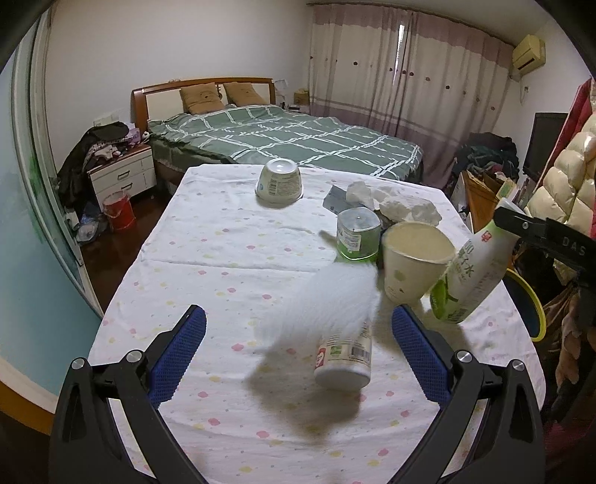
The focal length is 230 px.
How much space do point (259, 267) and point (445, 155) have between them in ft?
10.213

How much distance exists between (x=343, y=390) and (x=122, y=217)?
1.826 meters

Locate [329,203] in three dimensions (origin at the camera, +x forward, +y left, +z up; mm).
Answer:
(342, -51, 64)

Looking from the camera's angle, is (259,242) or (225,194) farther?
(225,194)

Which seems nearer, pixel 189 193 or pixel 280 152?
pixel 189 193

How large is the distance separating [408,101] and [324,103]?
1.265 meters

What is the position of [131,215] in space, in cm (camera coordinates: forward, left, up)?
(143.3, 127.3, 23.4)

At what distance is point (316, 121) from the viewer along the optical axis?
2069mm

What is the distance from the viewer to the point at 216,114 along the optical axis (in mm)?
1820

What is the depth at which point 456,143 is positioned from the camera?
2.202 metres

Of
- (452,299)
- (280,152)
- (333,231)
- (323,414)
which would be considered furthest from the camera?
(280,152)

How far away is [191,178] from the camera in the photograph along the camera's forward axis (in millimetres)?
449

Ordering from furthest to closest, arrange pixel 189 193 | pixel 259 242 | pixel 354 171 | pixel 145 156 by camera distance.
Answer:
pixel 145 156
pixel 354 171
pixel 189 193
pixel 259 242

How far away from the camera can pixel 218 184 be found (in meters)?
0.440

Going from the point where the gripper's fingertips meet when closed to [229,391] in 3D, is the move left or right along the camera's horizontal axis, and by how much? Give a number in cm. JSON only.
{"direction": "left", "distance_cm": 5.8}

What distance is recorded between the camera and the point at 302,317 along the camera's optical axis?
0.775 feet

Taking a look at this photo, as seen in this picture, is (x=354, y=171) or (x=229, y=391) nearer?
(x=229, y=391)

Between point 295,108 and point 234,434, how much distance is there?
377.8 cm

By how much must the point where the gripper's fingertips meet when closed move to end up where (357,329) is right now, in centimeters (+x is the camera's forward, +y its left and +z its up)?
(4.9, -5.2, -3.6)

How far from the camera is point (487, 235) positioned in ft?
0.548

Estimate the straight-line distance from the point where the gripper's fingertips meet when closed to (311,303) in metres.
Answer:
0.125

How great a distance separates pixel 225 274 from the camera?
0.270 m

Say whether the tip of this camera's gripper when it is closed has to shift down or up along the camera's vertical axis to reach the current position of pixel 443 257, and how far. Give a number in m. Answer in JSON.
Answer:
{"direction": "up", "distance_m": 0.022}

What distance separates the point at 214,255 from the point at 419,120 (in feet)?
10.432

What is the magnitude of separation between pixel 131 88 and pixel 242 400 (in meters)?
2.466

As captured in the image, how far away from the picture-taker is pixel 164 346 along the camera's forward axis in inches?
2.81

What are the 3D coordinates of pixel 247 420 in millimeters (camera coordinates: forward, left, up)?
(146, 40, -146)
